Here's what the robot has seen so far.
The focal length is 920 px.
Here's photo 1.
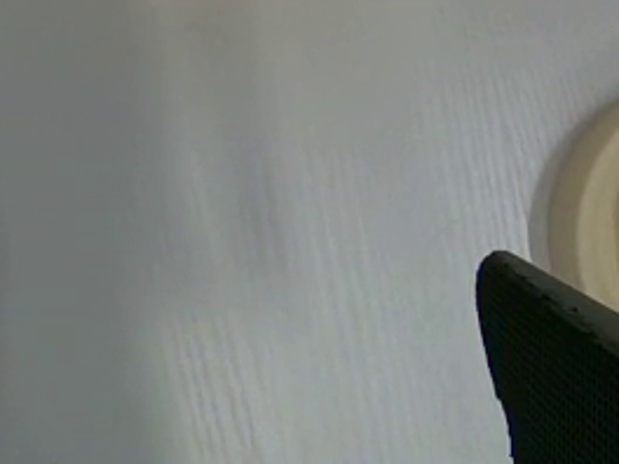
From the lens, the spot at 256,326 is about 33.9cm away.
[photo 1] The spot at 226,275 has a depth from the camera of 33.5cm.
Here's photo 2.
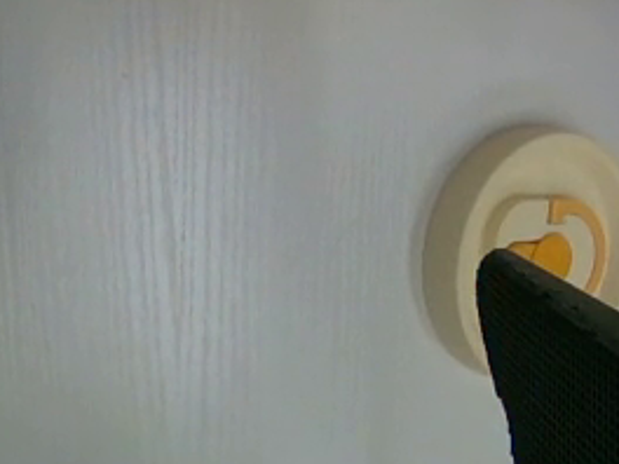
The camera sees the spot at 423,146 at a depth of 39.1cm.
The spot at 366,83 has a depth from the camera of 36.8cm.
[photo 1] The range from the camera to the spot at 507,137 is 35.3cm.
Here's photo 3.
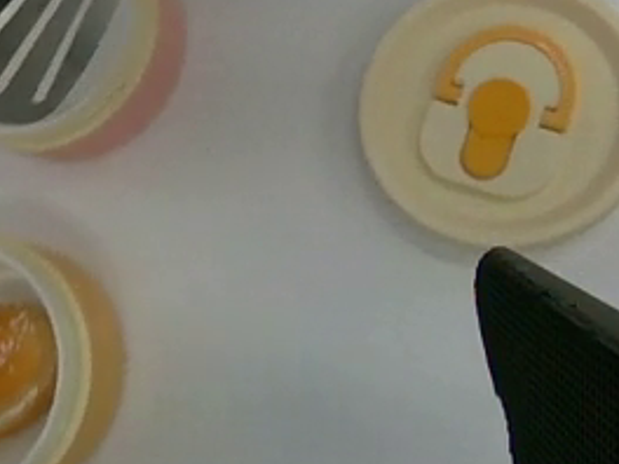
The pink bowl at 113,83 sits 38.7cm from the camera.
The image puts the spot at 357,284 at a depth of 40.0cm.
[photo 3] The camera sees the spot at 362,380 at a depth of 39.5cm.
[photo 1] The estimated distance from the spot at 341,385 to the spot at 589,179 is 11.7cm.
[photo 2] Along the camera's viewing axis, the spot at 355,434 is 39.6cm out.
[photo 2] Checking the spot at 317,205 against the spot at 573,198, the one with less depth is the spot at 317,205.
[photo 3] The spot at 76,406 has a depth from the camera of 37.9cm.
